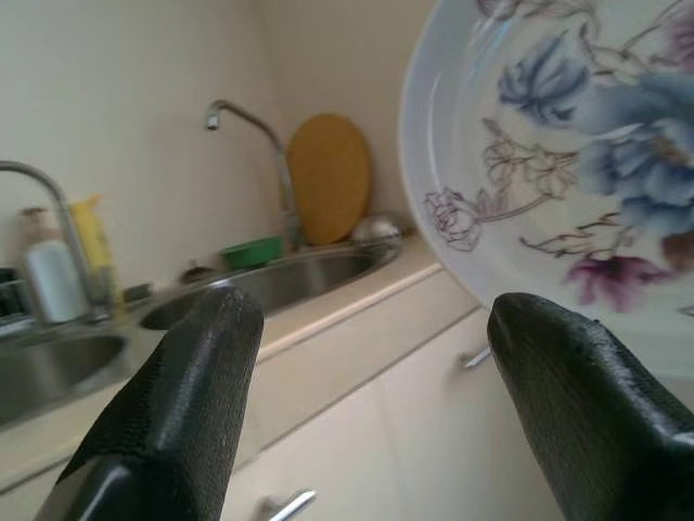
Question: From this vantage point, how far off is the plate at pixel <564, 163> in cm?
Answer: From the look of it, the plate at pixel <564, 163> is 18.2 cm from the camera.

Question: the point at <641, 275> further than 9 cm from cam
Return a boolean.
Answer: true

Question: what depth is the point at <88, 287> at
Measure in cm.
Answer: The range from the camera to the point at <88, 287> is 68.9 cm.

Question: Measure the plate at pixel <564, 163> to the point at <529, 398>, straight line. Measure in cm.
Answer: A straight line from the plate at pixel <564, 163> to the point at <529, 398> would be 13.2 cm long.

